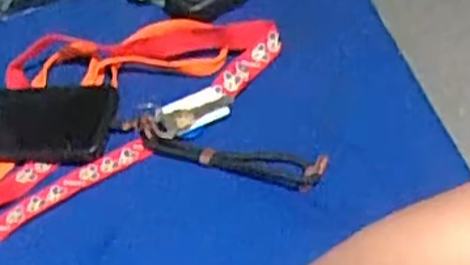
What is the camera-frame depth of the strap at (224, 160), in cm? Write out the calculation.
Edge pixels: (141, 137), (323, 176)
Actual span across the line of sight ≈ 13.5 cm
Span in pixels = sqrt((323 - 141)^2 + (176 - 137)^2) = 186 px
Focal length ≈ 780 px
Distance from the camera = focal length * actual span / span in pixels = 780 * 13.5 / 186 = 56.6 cm
